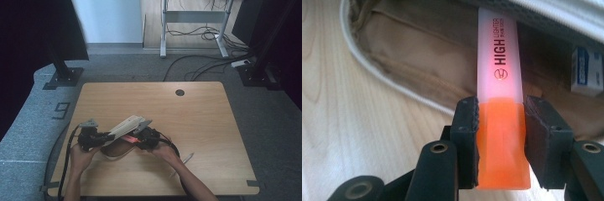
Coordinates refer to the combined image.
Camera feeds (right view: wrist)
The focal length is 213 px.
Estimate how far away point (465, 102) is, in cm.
8.9
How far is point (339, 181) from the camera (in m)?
0.129
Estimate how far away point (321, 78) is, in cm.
15.5
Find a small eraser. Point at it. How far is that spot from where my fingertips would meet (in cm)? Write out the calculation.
Where the fingertips would meet: pixel (499, 113), depth ≈ 11.2 cm
Small eraser: pixel (587, 71), depth ≈ 14.4 cm
Forward = object depth - fingertip depth = 14.4 - 11.2 = 3.2 cm
Right of the fingertips ≈ 6.3 cm
Down from the fingertips ≈ -2.7 cm
Straight-line distance = √(forward² + right² + down²) = √(3.2² + 6.3² + (-2.7)²) = 7.6 cm
